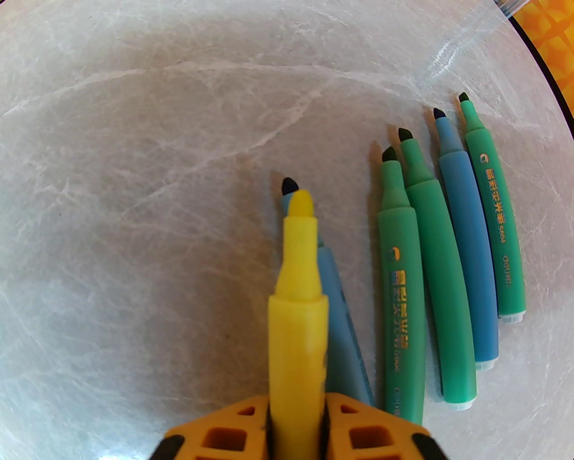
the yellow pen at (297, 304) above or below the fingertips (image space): above
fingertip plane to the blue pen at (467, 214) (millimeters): 44
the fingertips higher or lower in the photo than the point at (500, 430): higher
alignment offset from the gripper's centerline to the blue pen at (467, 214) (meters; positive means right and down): (0.071, -0.047)
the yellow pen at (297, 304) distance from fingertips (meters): 0.042
